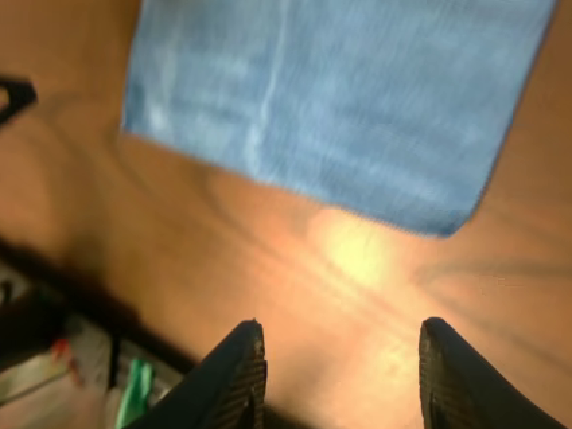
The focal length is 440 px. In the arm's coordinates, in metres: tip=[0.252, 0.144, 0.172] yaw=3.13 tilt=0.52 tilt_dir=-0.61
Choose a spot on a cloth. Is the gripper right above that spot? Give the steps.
Cloth: pixel (333, 63)
Spot straight below the gripper: (471, 212)
Error right in the image ≈ -0.091 m
Error up in the image ≈ 0.090 m
Image right, in the arm's axes = (cos(yaw), sin(yaw)) = (cos(3.13), sin(3.13)) = (-1.000, 0.012)
Image up, in the arm's axes = (-sin(yaw), cos(yaw)) = (-0.012, -1.000)
Move = error right * image right + error up * image up = -0.091 * (-1.000, 0.012) + 0.090 * (-0.012, -1.000) = (0.090, -0.091) m
New position = tip + move = (0.252, 0.144) + (0.090, -0.091) = (0.342, 0.053) m
Distance to move = sqrt(0.090^2 + (-0.091)^2) = 0.128 m
Lined up (within 0.02 m)? 0.128 >= 0.02, so no
